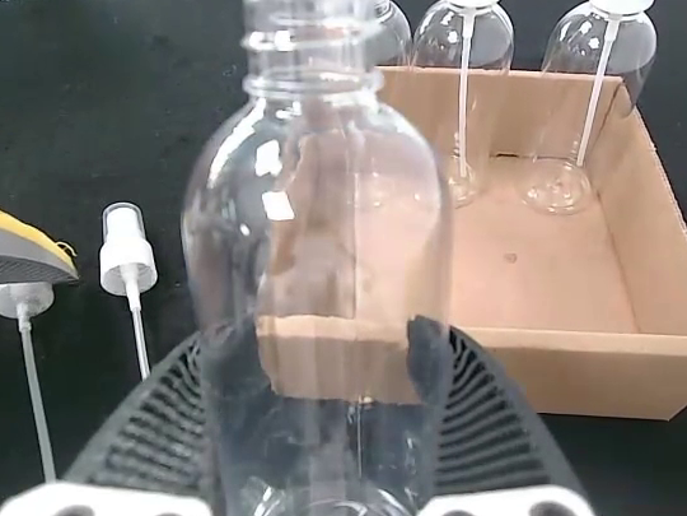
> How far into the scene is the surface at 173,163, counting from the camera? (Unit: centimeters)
About 28.5 cm.
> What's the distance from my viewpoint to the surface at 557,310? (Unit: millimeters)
It's about 232 mm away.
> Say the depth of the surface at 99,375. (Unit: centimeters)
Roughly 23.1 cm.
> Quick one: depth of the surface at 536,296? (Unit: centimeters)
Looks like 23.7 cm.
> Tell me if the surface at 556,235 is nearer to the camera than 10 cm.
no
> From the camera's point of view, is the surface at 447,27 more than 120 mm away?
yes
